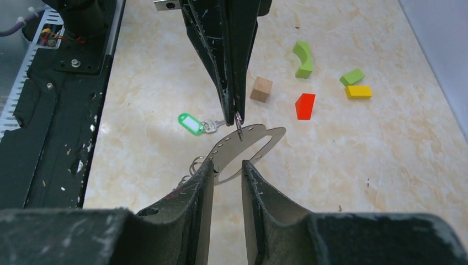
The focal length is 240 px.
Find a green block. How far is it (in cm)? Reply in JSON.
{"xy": [355, 75], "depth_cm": 49.4}
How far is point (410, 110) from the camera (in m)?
0.501
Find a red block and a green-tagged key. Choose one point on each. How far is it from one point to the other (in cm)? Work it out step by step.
Red block: pixel (304, 103), depth ~ 42.7 cm
Green-tagged key: pixel (193, 126), depth ~ 39.5 cm
Gap across the image ~ 19.8 cm
Depth gap = 42.7 - 39.5 = 3.2 cm
Straight-line distance = sqrt(gap across the image**2 + depth gap**2) = sqrt(19.8**2 + 3.2**2) = 20.1 cm
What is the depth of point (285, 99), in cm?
45.4
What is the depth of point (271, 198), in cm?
8.8
